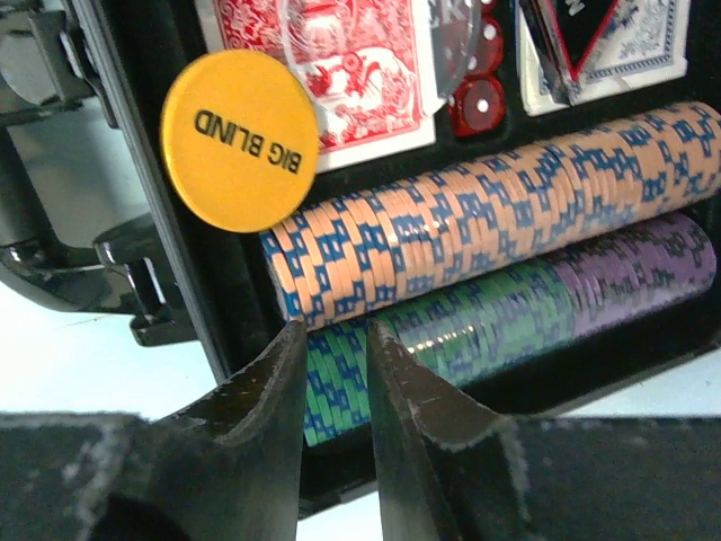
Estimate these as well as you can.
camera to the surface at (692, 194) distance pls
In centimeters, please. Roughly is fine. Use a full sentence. In camera coordinates, the surface at (692, 194) has a depth of 18 cm.
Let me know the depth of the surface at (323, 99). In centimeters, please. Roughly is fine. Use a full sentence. The camera sees the surface at (323, 99) at a depth of 14 cm.
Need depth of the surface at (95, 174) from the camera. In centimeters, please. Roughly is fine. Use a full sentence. From the viewpoint of this photo, the surface at (95, 174) is 15 cm away.
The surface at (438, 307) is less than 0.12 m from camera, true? Nope
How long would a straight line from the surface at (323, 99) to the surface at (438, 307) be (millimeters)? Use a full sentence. The Euclidean distance from the surface at (323, 99) to the surface at (438, 307) measures 83 mm.
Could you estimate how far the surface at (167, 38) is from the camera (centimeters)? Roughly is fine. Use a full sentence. The distance between the lens and the surface at (167, 38) is 11 cm.
